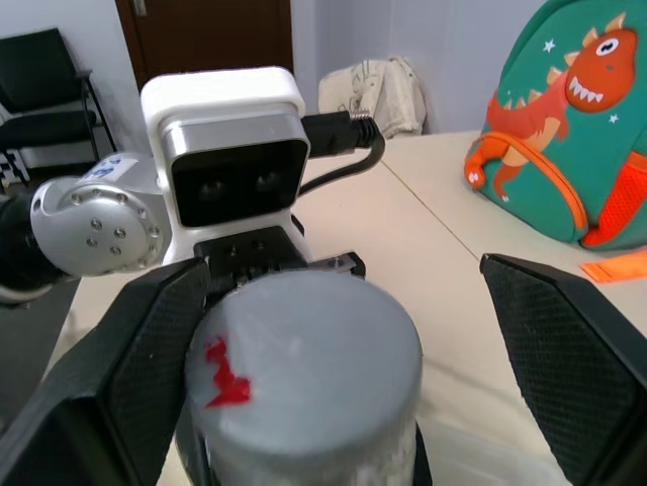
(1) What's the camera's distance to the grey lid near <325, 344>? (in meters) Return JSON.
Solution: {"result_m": 0.078}
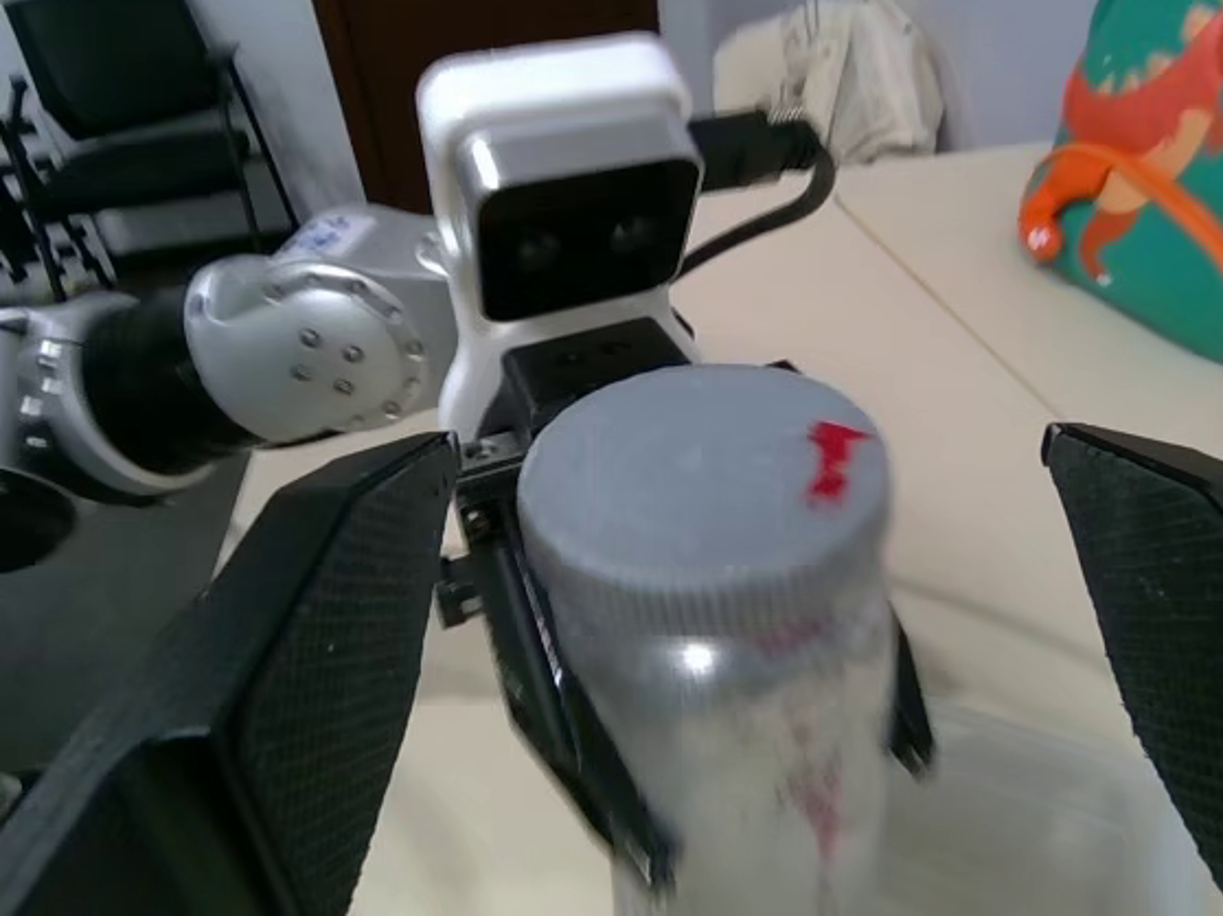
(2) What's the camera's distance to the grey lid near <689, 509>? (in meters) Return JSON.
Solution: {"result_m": 0.104}
